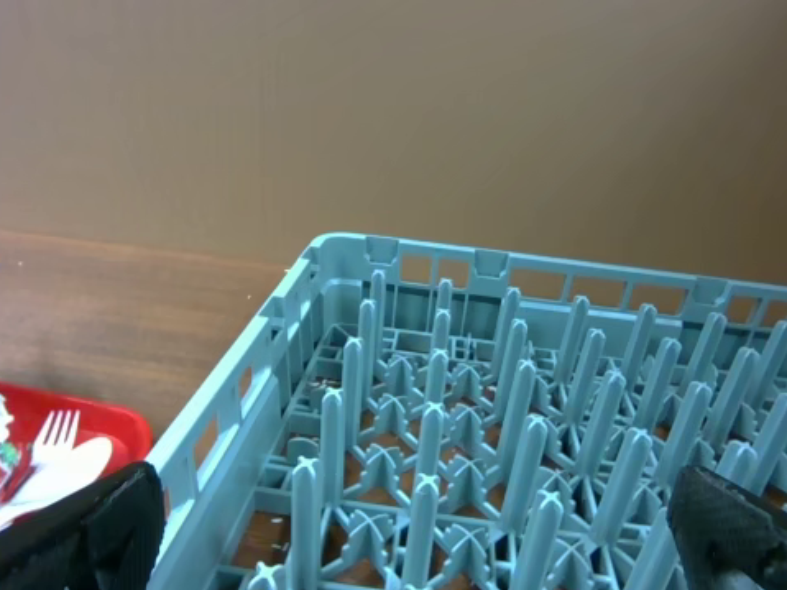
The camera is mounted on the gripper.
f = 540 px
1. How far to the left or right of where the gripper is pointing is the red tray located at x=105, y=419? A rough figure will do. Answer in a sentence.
Taken left-right from the claw, the red tray located at x=105, y=419 is located 8 inches to the left.
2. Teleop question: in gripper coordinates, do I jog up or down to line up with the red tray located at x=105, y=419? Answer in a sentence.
In the gripper frame, the vertical direction toward the red tray located at x=105, y=419 is down.
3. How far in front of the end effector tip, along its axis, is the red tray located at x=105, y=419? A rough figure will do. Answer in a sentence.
Projected onto the approach axis, the distance from the fingertips to the red tray located at x=105, y=419 comes to 8 inches.
